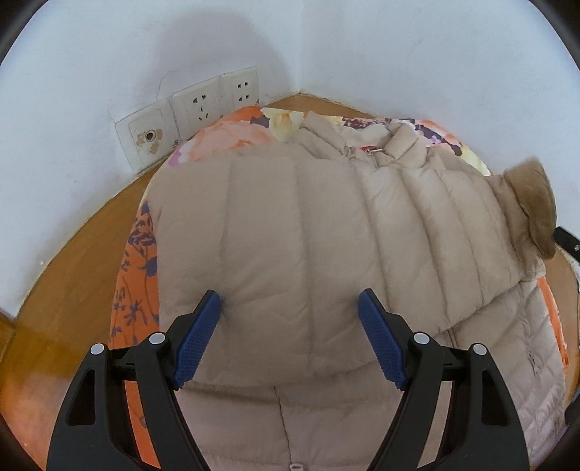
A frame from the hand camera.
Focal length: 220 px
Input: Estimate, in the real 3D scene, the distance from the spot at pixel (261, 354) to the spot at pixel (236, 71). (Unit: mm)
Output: 399mm.
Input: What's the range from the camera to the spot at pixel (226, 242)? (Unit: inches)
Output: 5.5in.
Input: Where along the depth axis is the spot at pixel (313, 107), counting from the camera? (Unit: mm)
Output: 399mm.
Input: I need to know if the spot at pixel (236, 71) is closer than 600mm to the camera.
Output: Yep.
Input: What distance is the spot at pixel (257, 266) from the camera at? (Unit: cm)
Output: 13.4cm.
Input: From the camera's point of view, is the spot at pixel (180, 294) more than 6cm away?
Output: Yep.
